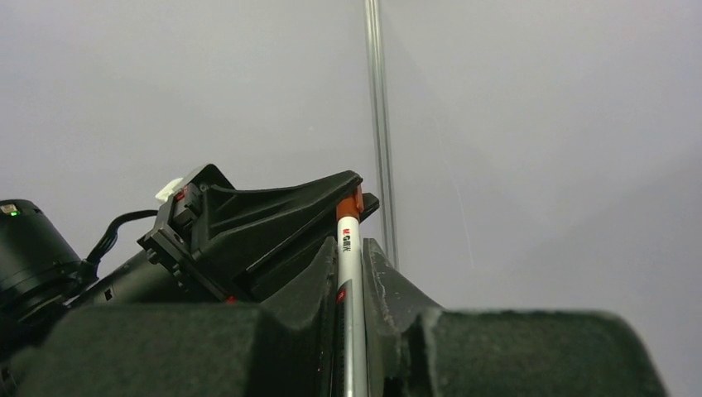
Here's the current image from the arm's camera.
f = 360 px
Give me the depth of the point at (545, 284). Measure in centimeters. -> It's 70.7 centimeters away.
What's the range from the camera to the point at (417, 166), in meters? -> It's about 0.880 meters away.
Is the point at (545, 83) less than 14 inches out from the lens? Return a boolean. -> false
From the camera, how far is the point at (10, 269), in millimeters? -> Its depth is about 189 millimeters.
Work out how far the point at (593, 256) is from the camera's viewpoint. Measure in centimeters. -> It's 63.8 centimeters away.
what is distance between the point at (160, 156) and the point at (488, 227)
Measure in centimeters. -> About 65.4 centimeters apart.
